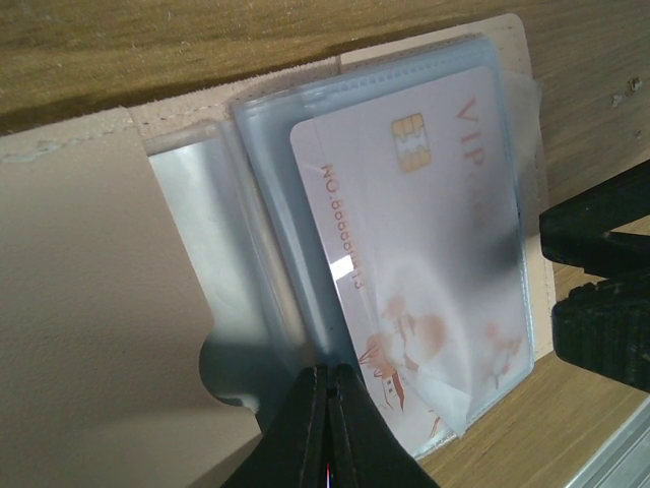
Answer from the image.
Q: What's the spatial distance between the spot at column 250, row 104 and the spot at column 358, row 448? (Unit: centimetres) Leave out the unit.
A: 6.1
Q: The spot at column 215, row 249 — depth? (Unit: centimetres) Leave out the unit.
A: 7.8
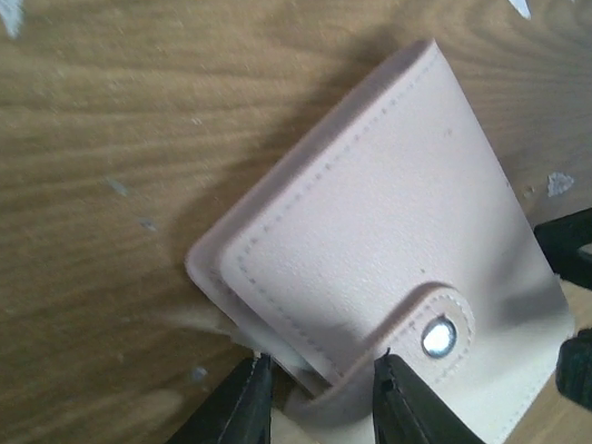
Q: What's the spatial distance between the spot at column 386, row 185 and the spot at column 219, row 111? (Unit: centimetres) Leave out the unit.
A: 3.8
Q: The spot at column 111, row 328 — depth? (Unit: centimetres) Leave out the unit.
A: 8.2
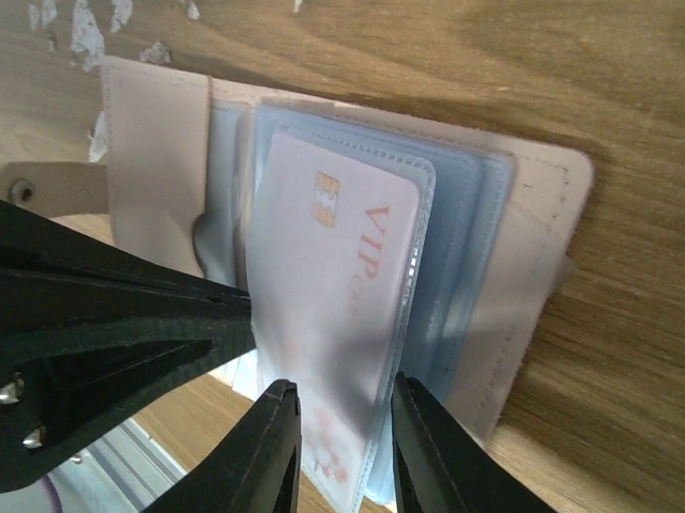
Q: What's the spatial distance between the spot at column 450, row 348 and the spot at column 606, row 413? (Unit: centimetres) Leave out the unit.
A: 3.3
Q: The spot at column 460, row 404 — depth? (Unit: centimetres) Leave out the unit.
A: 10.2
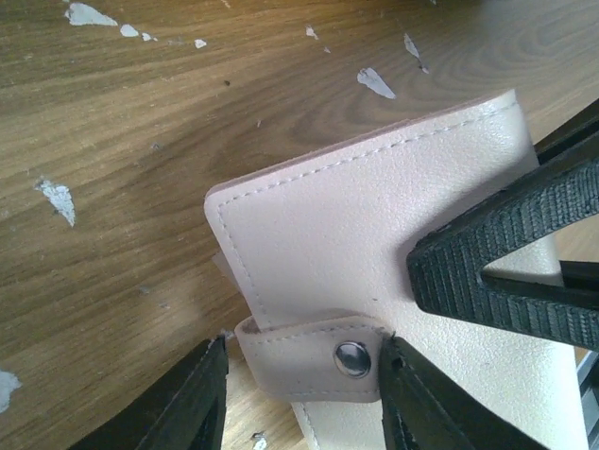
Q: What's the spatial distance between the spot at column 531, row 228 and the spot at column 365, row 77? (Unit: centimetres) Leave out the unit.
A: 11.9
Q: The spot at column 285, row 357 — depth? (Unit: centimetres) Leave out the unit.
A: 9.5
